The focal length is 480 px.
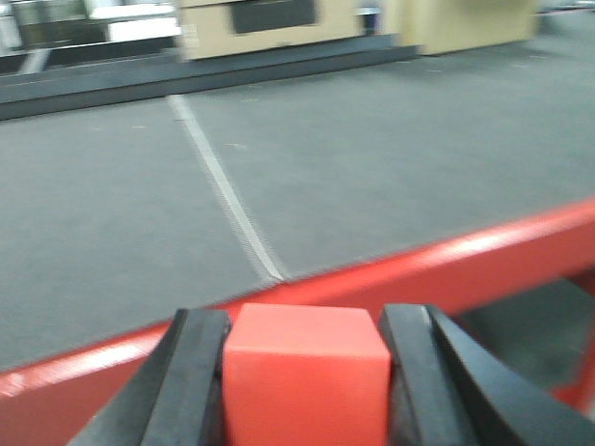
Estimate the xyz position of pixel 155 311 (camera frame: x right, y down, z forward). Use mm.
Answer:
(-157, 98, 533)

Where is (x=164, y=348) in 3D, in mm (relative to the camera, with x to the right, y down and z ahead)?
(-26, 25, 95)

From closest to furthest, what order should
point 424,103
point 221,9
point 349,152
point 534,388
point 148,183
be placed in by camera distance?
point 534,388 → point 148,183 → point 349,152 → point 424,103 → point 221,9

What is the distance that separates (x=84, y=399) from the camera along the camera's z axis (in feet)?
1.530

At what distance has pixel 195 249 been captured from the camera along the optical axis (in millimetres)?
630

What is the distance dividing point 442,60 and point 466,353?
1.422m

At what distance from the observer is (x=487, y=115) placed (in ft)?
3.204

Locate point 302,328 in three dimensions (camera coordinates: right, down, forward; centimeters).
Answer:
(0.1, 2.2, 10.0)

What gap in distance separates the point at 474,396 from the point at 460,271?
53.9 centimetres

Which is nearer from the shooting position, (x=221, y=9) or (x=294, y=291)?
(x=294, y=291)

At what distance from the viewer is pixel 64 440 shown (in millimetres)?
473

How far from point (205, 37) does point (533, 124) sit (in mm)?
777

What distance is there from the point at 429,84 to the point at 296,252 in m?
0.757

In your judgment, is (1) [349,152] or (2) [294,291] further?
(1) [349,152]

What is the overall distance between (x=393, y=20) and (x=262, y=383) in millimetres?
1515

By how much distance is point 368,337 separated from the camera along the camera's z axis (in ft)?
0.322

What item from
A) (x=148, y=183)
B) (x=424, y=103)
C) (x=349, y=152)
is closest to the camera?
(x=148, y=183)

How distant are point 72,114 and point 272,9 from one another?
1.804 ft

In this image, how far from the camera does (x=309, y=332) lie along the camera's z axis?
0.099 meters

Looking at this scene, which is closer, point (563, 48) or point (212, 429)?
point (212, 429)

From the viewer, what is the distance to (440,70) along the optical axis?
127.0cm

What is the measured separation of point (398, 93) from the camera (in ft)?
3.706

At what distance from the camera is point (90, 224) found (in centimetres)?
69.6
